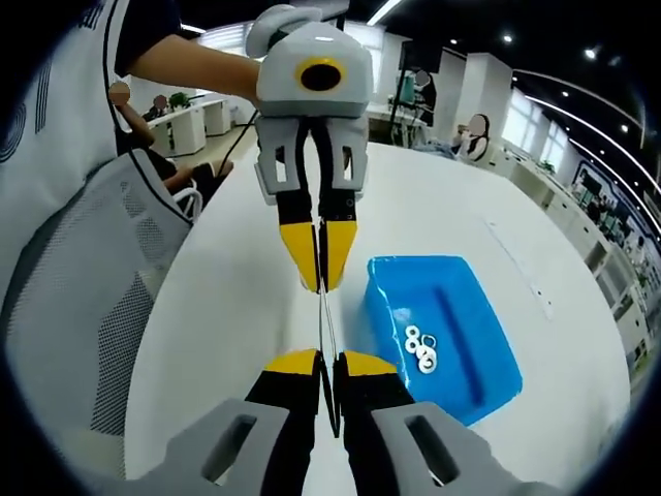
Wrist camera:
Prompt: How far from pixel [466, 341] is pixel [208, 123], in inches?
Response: ~177.0 in.

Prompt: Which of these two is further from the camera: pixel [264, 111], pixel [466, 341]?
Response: Pixel [466, 341].

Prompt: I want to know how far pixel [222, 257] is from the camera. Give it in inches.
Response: ~9.9 in.

